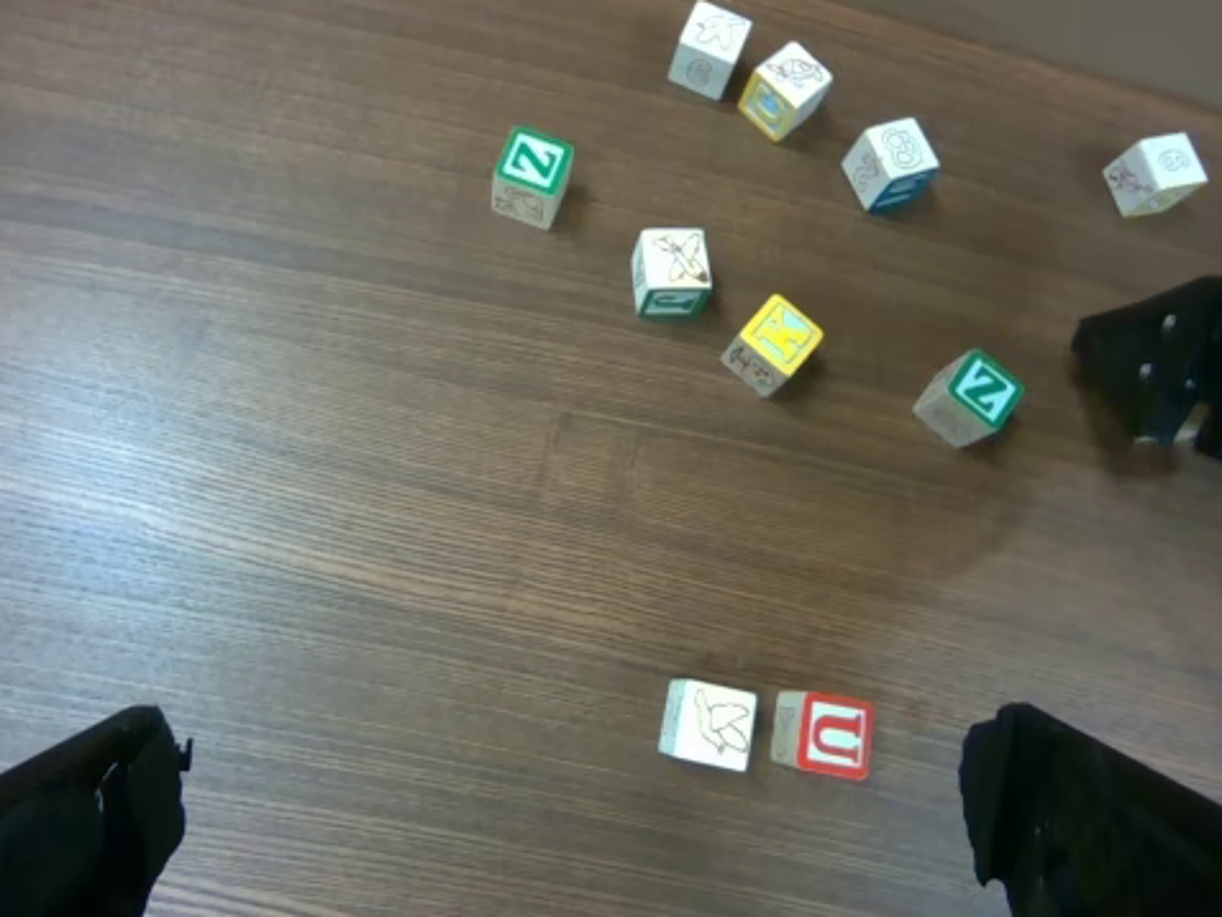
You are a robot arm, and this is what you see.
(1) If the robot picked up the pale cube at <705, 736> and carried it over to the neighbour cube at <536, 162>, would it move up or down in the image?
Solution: Up.
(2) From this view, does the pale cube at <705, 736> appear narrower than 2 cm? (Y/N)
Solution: N.
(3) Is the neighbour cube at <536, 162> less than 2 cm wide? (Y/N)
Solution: N.
